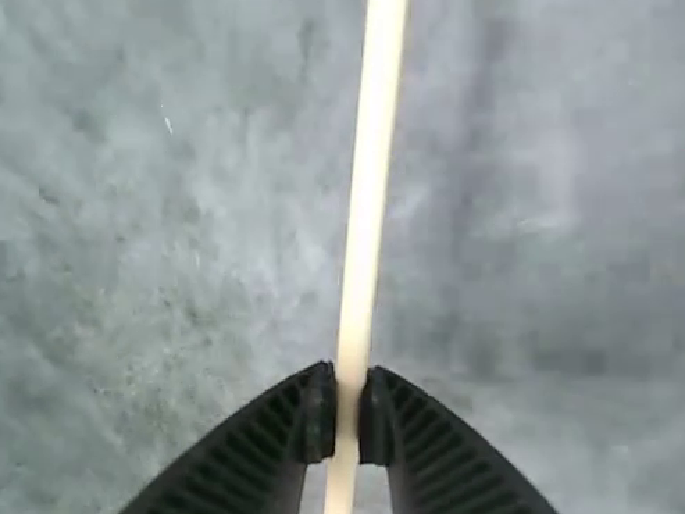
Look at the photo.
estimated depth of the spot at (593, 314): 6.1 inches
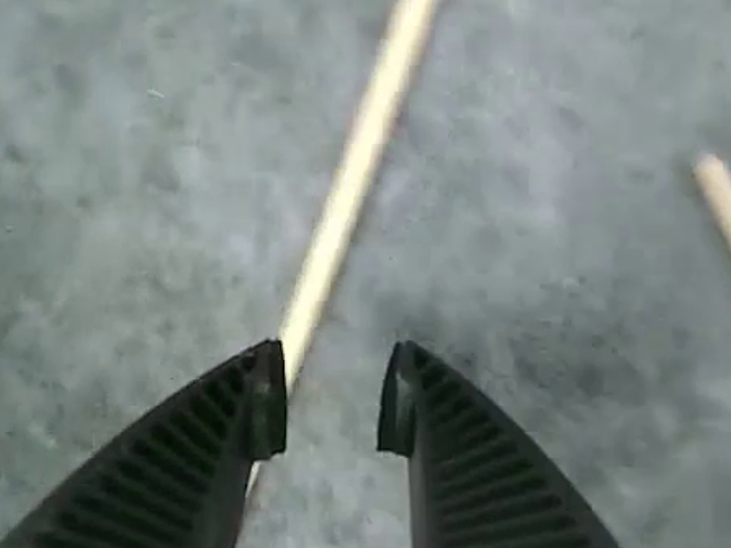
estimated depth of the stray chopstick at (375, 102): 6.2 inches
